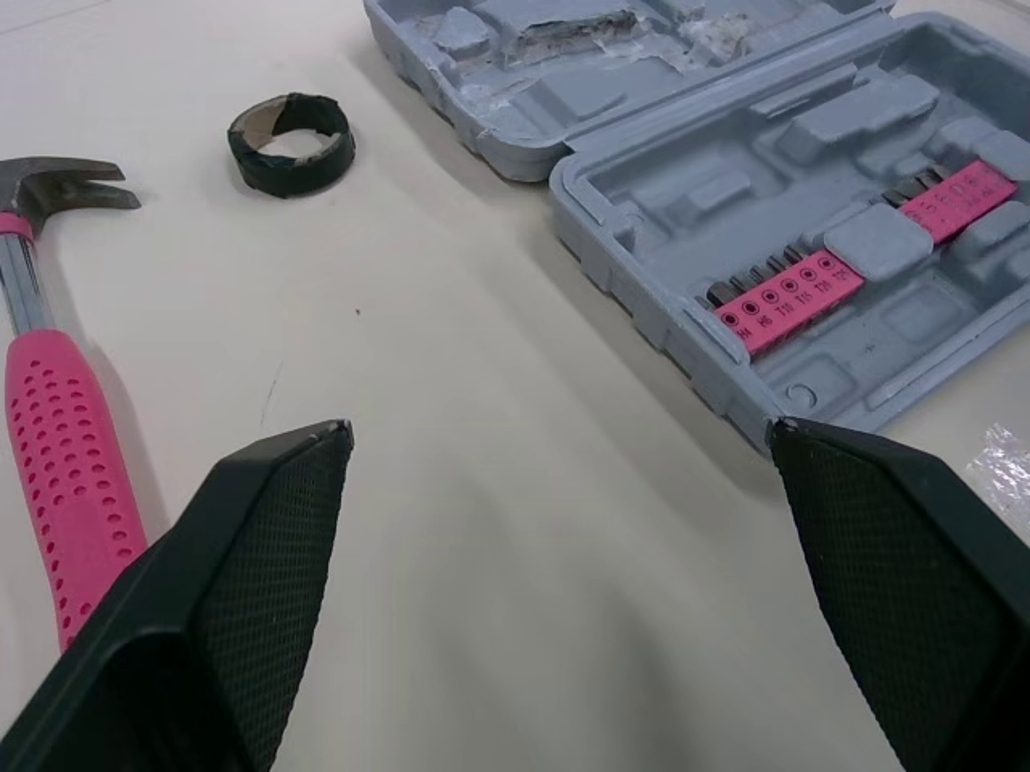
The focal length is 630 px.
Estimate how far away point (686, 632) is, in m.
0.143
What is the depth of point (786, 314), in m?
0.171
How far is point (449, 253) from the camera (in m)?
0.205
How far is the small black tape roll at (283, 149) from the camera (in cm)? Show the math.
Actual span ≈ 4.0 cm
Edges: (239, 166), (349, 124)
Span in the image = √((349 - 239)² + (166 - 124)²) = 118 px
Distance from the camera = focal length × actual span / span in the image = 630 × 4.0 / 118 = 21.4 cm
